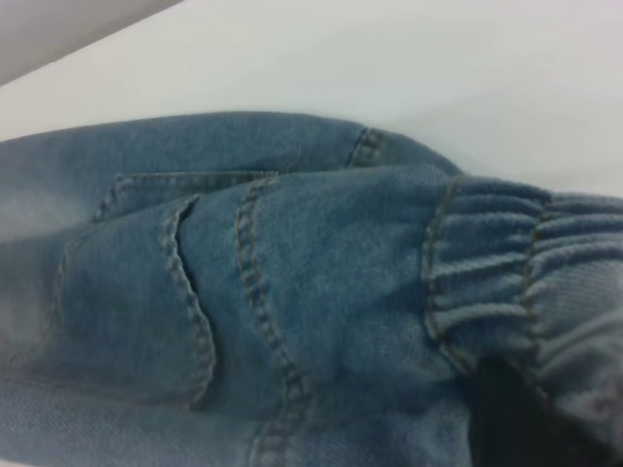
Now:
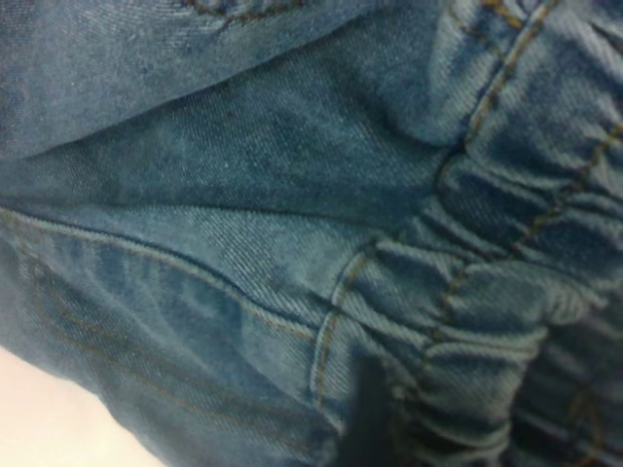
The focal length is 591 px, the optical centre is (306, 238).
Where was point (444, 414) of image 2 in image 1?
on the gripper
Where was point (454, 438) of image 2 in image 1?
on the gripper
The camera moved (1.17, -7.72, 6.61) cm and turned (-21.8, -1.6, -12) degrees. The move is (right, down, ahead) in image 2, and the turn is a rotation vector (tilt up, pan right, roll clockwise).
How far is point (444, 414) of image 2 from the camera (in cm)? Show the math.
Same point in image 1: it moves with the camera, so can't triangulate
Depth ≈ 9.9 cm
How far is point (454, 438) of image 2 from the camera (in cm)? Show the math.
Same point in image 1: it moves with the camera, so can't triangulate
Depth ≈ 9.2 cm
